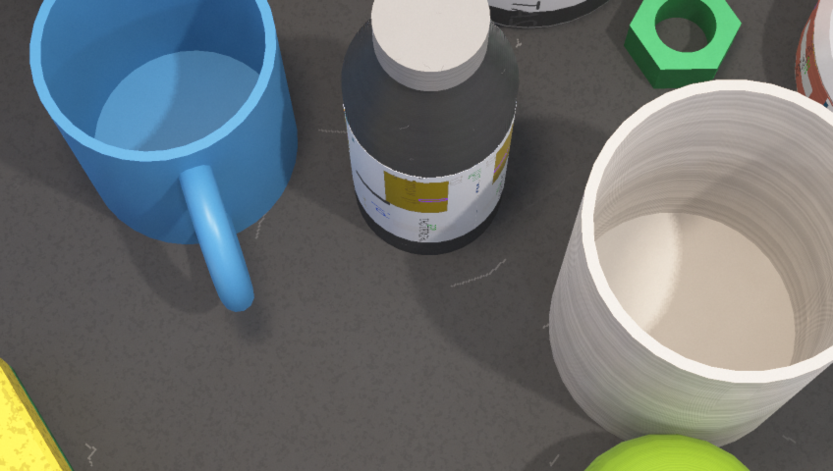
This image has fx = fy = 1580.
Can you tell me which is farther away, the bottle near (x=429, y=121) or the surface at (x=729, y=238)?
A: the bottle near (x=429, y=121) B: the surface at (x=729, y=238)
B
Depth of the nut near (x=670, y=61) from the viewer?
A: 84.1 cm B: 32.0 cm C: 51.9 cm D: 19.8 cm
C
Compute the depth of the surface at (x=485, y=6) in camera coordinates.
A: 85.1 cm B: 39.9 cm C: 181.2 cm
B
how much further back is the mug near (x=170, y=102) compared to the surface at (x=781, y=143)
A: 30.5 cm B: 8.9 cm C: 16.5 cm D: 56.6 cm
B
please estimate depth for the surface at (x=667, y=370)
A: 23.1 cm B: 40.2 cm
B
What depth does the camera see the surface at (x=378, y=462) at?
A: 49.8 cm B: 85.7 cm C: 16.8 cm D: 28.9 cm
A
